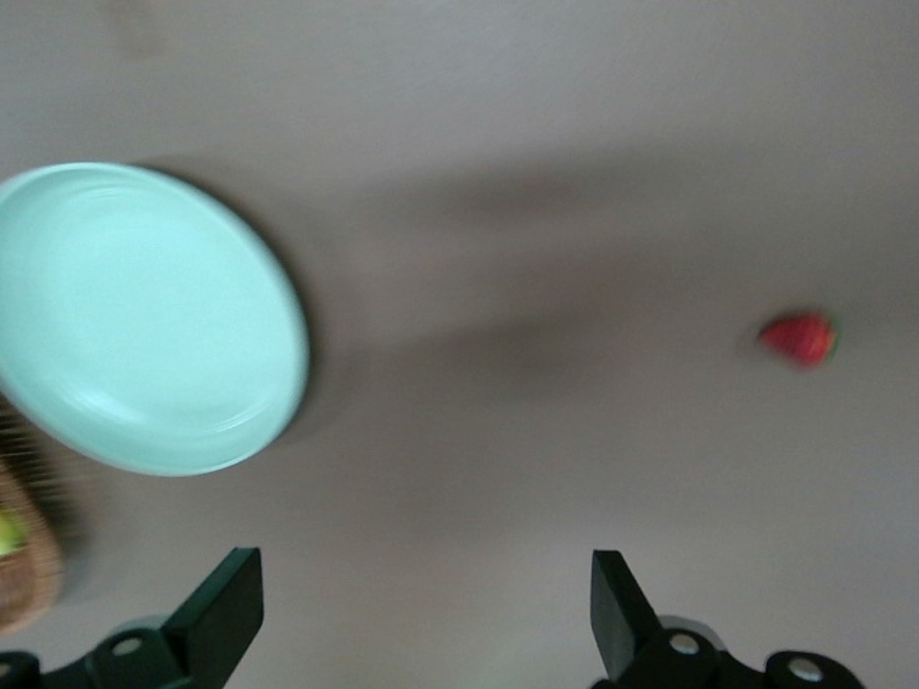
If you want to line up with the plate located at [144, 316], is it a left or a right move?

left

Horizontal alignment with the basket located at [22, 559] requires moving which way, left or right?

left

Does the strawberry lie closer than 20 inches to the tips of the claw?

yes

how much further forward from the jaw tips to the plate

approx. 7.3 inches

How far is the plate from the tool's pointing line, up or down, in the wrist camera image?

up: 2.7 inches

